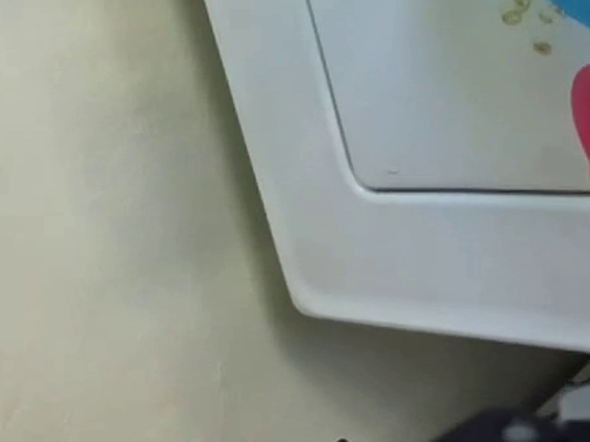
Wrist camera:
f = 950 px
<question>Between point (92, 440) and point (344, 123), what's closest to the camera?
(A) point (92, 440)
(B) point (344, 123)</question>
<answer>(B)</answer>
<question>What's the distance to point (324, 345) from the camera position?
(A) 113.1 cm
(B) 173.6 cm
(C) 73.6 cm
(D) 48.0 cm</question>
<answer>(C)</answer>
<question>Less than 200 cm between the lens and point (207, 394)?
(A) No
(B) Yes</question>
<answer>(B)</answer>
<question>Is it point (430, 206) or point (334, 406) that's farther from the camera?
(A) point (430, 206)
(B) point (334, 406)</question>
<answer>(B)</answer>
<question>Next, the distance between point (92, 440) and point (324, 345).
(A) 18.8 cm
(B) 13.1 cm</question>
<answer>(A)</answer>
